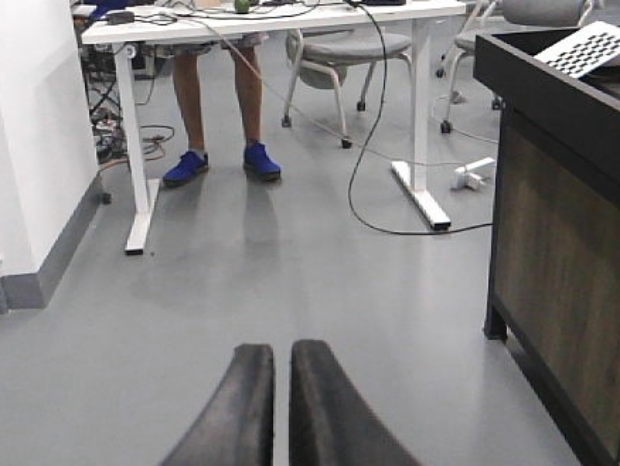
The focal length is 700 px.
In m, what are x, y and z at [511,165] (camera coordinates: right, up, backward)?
(0.445, 0.151, -1.577)

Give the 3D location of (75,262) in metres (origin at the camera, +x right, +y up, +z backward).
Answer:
(-0.780, -0.100, -2.305)

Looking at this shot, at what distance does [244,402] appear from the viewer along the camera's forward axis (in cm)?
9.4

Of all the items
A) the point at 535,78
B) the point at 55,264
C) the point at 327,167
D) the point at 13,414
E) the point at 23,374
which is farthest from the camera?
the point at 327,167

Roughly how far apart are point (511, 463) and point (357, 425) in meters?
1.459

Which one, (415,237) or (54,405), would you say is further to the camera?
(415,237)

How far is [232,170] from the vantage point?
3.082 metres

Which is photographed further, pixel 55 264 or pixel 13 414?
pixel 55 264

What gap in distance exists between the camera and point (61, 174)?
2304 mm

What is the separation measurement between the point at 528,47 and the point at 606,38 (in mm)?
174

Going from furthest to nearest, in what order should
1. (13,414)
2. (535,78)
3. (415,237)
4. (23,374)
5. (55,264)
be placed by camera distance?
(415,237) > (55,264) > (23,374) > (13,414) > (535,78)

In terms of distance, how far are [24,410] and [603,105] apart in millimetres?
1367

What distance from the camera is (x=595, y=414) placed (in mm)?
1306

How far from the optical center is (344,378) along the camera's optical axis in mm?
103

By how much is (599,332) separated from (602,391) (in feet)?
0.347

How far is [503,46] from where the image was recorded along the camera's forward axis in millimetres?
1447

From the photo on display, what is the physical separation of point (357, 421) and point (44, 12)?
7.936 ft

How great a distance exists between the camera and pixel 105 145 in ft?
10.817

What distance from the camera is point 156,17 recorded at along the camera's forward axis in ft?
7.484

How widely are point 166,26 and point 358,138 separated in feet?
4.811

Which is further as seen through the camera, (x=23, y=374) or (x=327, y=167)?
(x=327, y=167)

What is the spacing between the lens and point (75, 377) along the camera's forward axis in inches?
67.93

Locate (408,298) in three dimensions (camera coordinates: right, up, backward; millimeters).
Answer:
(281, -187, -2033)
